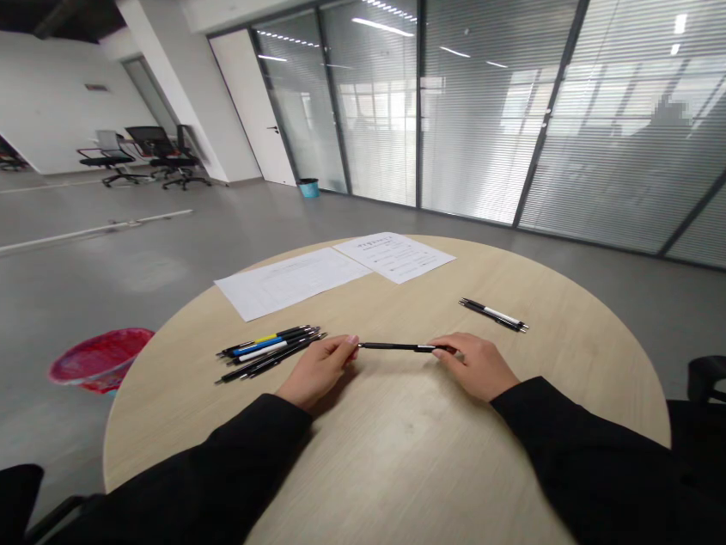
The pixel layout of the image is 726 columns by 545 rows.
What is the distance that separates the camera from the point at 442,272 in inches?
25.94

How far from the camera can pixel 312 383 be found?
13.97 inches

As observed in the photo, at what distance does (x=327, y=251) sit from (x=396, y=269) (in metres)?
0.234

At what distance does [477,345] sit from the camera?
0.345m

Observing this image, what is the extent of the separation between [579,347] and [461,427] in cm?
26.5

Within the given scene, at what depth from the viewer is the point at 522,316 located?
49.0 centimetres

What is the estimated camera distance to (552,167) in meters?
3.167

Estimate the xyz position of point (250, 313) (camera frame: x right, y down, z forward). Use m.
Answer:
(-0.211, 0.105, 0.589)

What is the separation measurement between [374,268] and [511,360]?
410 mm

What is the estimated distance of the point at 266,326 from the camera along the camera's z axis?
557 mm

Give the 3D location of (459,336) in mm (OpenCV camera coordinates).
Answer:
(136, 119, 370)

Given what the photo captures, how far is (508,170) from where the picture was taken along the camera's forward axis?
15.305 ft

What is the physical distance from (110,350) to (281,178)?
4.210 m

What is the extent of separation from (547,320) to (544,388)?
0.196m

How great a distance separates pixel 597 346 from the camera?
40.6 centimetres

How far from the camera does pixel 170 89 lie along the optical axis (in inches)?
163.12

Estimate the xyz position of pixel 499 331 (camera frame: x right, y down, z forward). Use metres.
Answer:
(0.246, 0.141, 0.463)
